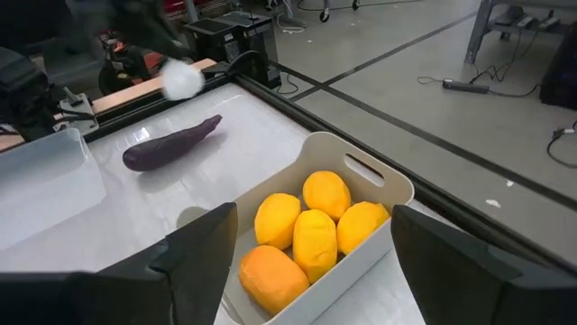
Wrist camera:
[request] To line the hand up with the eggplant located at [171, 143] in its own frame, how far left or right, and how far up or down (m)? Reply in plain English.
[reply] To line the gripper up with the eggplant located at [171, 143] in its own frame, it should move 0.195 metres to the left and 0.074 metres down.
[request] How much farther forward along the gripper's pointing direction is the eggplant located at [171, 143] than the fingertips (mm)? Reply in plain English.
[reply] The eggplant located at [171, 143] lies ahead of the gripper tips, along the gripper axis, by 335 millimetres.
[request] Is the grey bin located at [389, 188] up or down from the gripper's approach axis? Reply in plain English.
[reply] To aim directly at the grey bin located at [389, 188], the end effector must shift, in its own frame, down.
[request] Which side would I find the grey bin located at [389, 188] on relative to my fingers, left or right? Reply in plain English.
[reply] In the photo, the grey bin located at [389, 188] is found to the right of the gripper.
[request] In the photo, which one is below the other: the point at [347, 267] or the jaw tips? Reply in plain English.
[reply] The point at [347, 267] appears below the jaw tips in the photo.
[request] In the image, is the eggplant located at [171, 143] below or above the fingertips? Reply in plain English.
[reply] The eggplant located at [171, 143] appears above the fingertips in the image.
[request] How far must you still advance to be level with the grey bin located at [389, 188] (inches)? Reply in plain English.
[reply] The remaining forward travel before the fingers are even with the grey bin located at [389, 188] is 6.8 inches.
